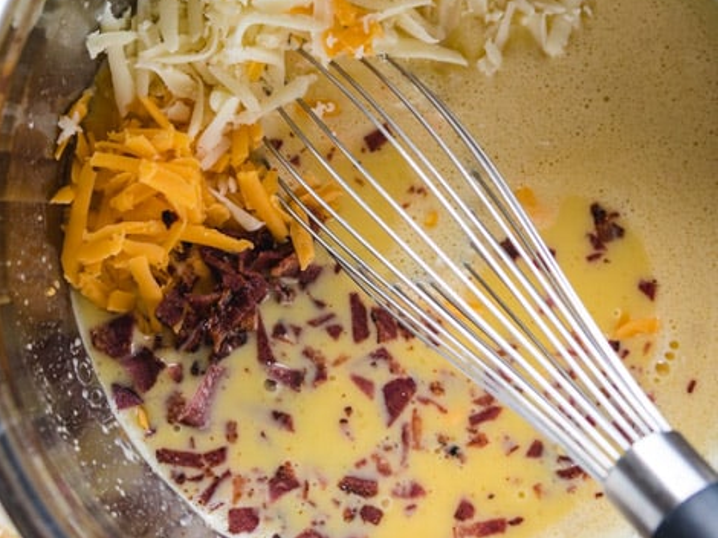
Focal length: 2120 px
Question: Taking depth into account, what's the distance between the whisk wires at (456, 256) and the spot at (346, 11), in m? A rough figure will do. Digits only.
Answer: 0.07

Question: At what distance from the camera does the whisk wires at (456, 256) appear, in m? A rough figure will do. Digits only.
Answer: 0.57

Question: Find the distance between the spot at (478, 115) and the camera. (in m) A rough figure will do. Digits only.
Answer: 0.58

